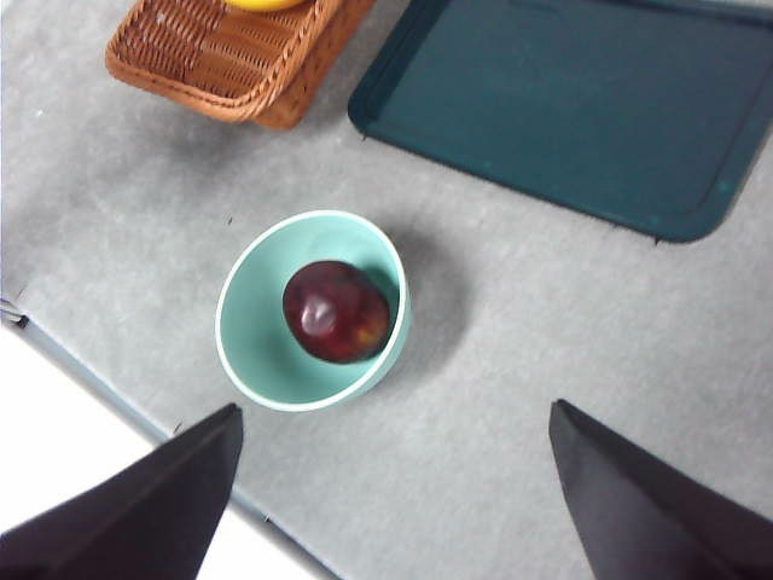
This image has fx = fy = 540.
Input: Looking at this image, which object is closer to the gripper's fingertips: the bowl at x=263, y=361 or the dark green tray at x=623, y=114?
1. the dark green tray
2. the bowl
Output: 2
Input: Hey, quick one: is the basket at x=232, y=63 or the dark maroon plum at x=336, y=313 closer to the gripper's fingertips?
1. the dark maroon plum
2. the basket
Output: 1
